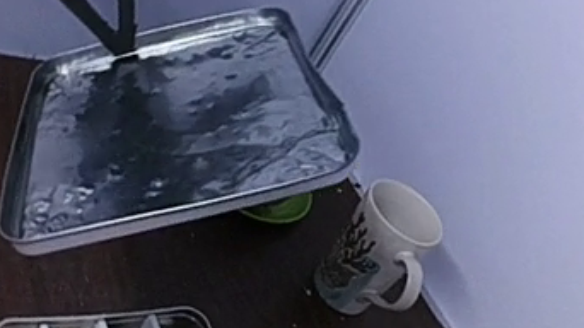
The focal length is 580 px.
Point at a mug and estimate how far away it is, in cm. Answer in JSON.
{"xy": [391, 243], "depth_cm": 56.6}
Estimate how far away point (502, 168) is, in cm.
71.5
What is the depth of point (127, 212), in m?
0.27
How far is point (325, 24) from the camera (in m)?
0.95
